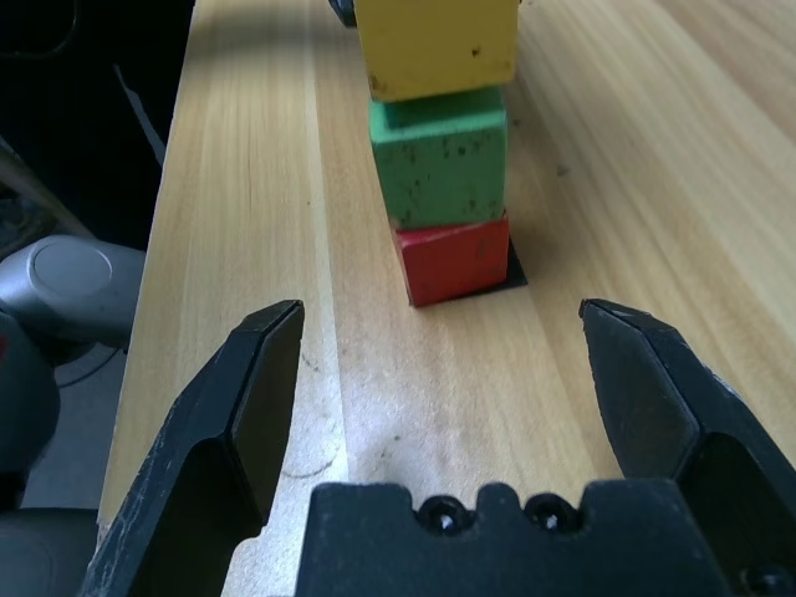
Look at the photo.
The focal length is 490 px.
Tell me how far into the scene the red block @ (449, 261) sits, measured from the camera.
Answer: Around 182 millimeters
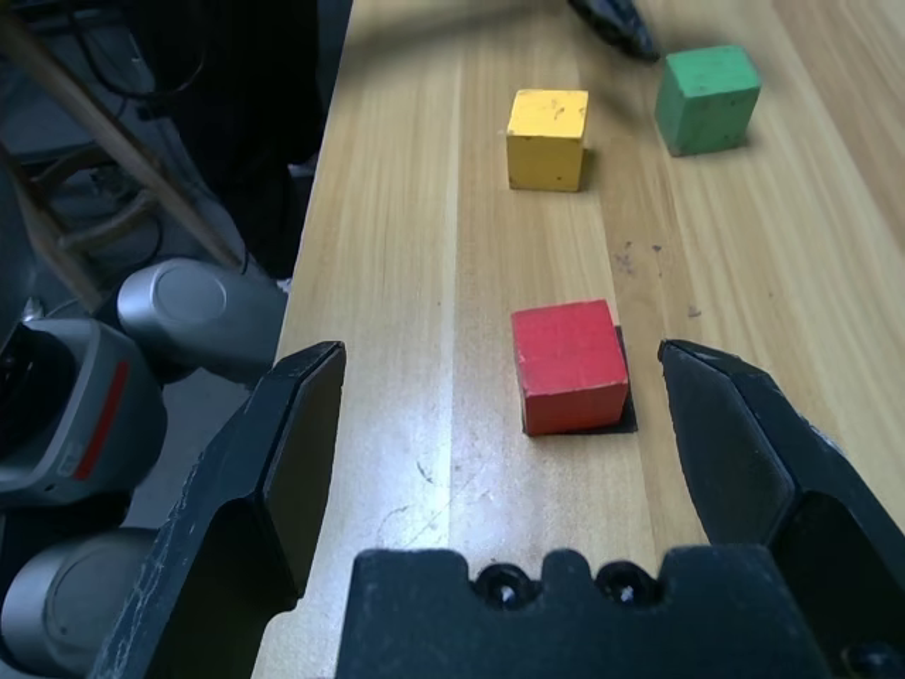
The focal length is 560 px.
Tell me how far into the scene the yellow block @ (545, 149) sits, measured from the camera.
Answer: Around 294 millimeters
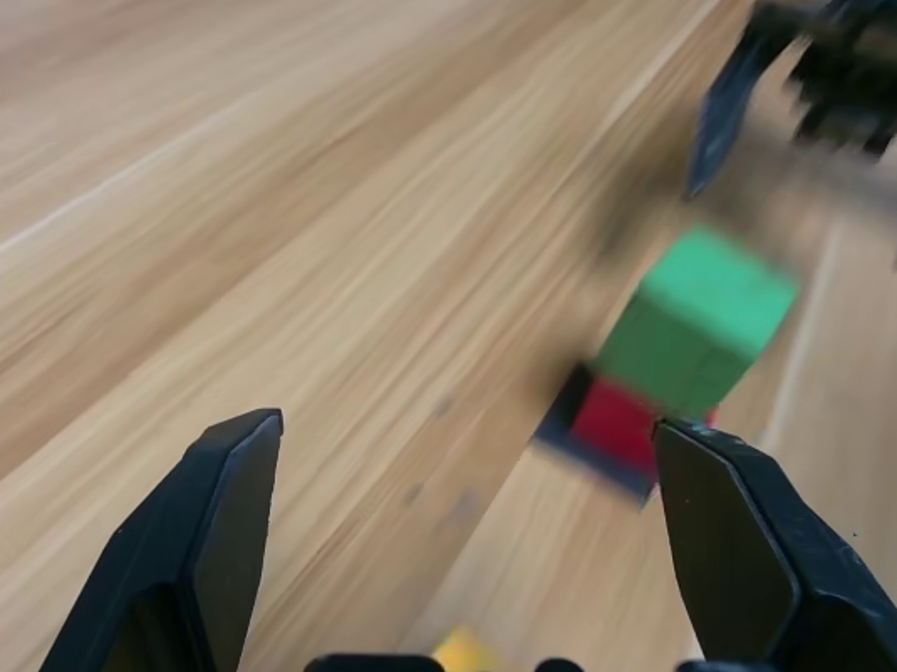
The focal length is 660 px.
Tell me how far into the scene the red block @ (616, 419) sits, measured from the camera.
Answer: Around 239 millimeters
